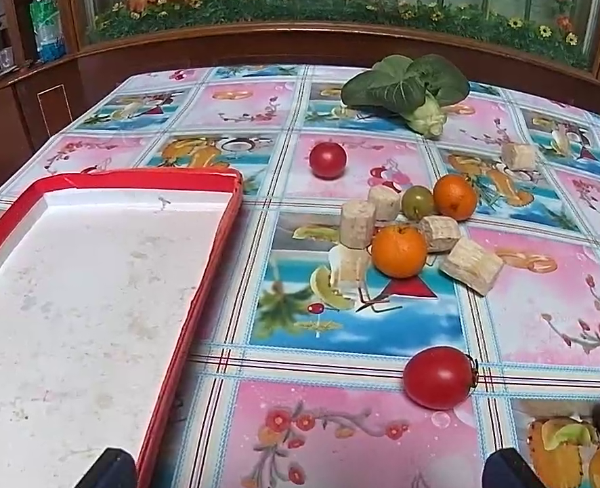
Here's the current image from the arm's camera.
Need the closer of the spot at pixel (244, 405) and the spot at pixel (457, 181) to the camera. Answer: spot at pixel (244, 405)
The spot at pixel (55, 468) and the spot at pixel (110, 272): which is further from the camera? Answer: spot at pixel (110, 272)
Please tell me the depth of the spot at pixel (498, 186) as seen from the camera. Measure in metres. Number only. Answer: 0.358
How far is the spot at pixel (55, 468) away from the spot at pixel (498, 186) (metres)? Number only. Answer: 0.399
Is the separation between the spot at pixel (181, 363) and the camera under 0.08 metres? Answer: no
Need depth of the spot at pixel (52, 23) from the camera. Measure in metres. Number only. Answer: 1.080
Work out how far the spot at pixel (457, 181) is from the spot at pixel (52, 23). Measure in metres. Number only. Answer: 1.425
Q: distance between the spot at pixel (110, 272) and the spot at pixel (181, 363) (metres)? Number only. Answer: 0.113
